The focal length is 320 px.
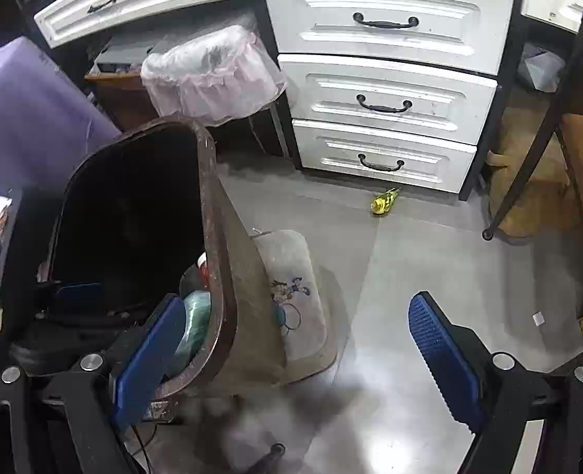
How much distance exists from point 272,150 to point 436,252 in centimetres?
57.1

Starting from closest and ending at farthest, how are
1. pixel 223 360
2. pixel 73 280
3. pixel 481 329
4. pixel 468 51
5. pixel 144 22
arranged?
pixel 223 360 → pixel 73 280 → pixel 468 51 → pixel 481 329 → pixel 144 22

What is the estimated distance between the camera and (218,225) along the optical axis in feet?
0.831

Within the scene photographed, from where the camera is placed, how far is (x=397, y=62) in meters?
0.499

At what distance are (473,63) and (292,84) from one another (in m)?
0.372

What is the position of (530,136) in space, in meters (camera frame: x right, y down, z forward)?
(0.574, -0.228, 0.580)

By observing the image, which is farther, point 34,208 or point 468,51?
point 468,51

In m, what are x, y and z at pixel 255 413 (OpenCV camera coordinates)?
(-0.084, 0.410, 0.654)

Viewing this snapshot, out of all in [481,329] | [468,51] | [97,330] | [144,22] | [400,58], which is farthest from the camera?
[144,22]

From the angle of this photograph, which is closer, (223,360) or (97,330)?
(97,330)

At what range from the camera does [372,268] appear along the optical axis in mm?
770

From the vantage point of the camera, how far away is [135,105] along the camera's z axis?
2.800ft

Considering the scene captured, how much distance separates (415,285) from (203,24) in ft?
2.740

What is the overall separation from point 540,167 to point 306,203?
632 mm

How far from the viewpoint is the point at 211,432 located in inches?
25.41

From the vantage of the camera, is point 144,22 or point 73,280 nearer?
point 73,280

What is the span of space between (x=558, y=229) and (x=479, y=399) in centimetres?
89.5

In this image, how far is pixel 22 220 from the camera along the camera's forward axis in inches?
4.42

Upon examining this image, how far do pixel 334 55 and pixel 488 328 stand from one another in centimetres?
69.5

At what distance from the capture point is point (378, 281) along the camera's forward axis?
752 millimetres

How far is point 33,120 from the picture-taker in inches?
10.49

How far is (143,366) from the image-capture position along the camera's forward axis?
0.079 m

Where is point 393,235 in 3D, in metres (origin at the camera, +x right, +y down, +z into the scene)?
(0.263, -0.002, 0.802)
